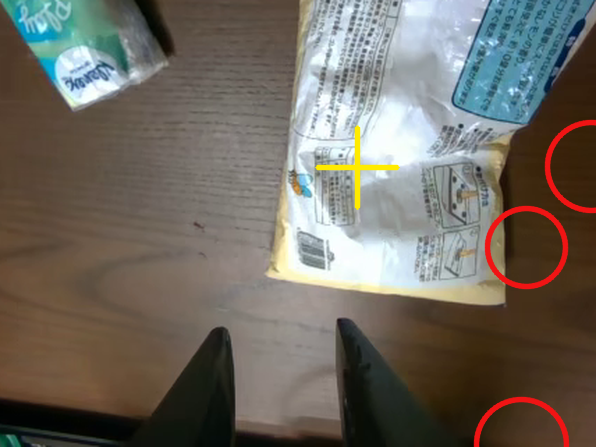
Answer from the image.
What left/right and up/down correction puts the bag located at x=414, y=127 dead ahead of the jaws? right 6.0cm and up 1.7cm
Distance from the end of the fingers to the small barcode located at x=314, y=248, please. 14.0cm
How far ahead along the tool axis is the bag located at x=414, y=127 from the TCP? 11.4cm
